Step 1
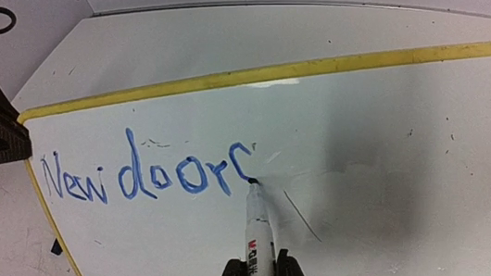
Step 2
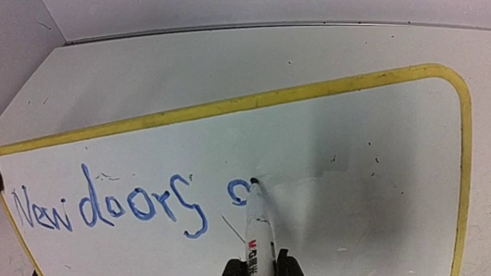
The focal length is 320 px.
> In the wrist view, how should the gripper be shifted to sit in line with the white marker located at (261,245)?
Go 2 mm to the left and 5 mm up.
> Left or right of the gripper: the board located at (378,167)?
My answer: right.
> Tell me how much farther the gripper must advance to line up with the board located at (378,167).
About 51 mm, forward only.
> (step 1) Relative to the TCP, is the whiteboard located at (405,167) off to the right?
Yes.
